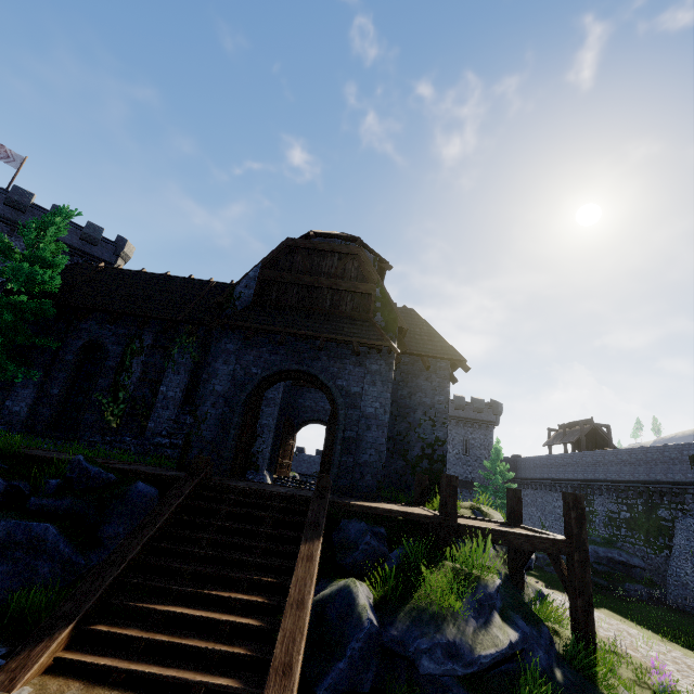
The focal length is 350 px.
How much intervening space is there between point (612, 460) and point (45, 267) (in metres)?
40.9

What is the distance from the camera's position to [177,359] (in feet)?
48.8

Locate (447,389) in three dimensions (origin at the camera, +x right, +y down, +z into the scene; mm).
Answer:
(4302, 1837, 14883)

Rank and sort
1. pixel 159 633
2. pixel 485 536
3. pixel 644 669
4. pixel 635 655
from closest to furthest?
pixel 159 633 → pixel 485 536 → pixel 644 669 → pixel 635 655

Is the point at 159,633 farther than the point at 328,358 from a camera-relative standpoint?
No

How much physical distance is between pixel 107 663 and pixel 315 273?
37.3ft

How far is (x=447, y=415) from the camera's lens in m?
14.5

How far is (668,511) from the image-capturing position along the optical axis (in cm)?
2503

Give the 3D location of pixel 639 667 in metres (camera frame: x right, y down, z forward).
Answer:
(9.94, 10.90, 11.80)

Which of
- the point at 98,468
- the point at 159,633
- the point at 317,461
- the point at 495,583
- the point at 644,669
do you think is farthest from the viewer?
the point at 317,461

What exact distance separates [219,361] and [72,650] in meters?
8.26

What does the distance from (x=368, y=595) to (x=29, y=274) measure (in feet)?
51.1

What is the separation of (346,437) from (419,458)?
4254 mm

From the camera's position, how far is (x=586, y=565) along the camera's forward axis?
25.4 ft

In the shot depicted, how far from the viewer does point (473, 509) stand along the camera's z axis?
12.3m

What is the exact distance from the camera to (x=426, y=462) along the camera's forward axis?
545 inches

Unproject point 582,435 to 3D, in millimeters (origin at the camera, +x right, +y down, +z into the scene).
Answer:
(24278, 9097, 35719)

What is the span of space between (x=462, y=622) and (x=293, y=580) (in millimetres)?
2795

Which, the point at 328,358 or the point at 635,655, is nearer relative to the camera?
the point at 328,358

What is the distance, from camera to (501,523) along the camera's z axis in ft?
35.2

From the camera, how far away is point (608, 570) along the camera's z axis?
80.8ft

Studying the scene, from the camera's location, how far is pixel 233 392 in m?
11.6

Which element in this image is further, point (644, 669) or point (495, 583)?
point (644, 669)
